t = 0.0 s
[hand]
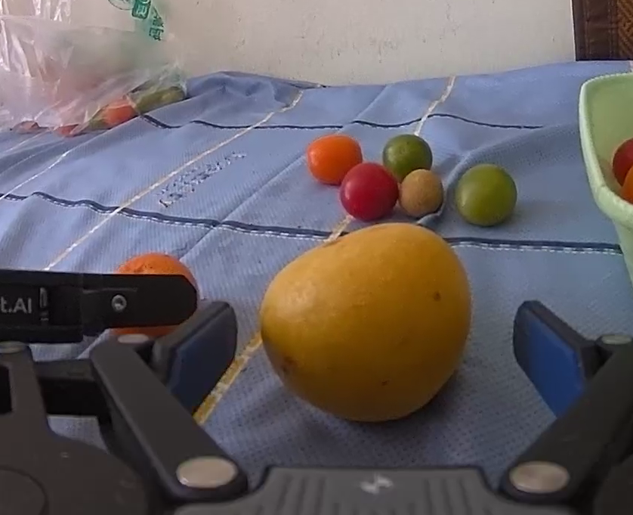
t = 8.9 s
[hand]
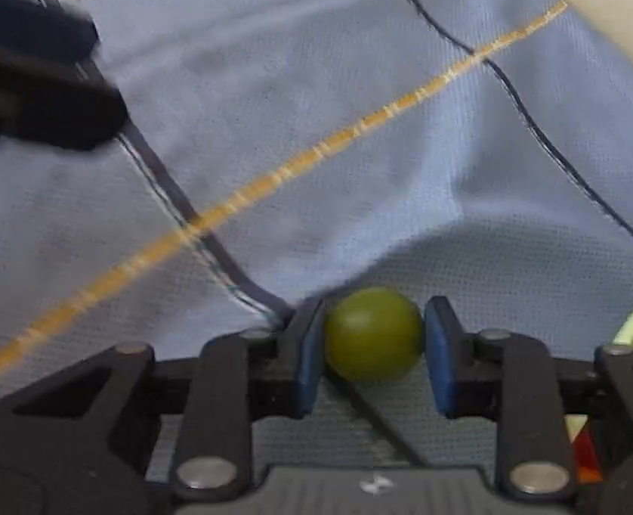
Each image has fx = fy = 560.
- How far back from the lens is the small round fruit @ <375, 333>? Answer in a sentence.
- It's about 142 millimeters away.
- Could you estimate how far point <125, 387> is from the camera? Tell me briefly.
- Depth: 83 millimeters.
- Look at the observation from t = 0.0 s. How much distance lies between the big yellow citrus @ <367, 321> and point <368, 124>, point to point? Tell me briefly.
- Straight line: 310 millimeters.
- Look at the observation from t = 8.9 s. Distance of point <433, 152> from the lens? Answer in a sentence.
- It's about 220 millimeters away.
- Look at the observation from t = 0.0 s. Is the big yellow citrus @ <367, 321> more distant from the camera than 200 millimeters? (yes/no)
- no
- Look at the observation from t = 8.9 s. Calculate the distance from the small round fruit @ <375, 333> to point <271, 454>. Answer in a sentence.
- I get 49 millimeters.
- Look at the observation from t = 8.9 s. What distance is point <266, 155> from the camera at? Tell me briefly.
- Looks like 200 millimeters.
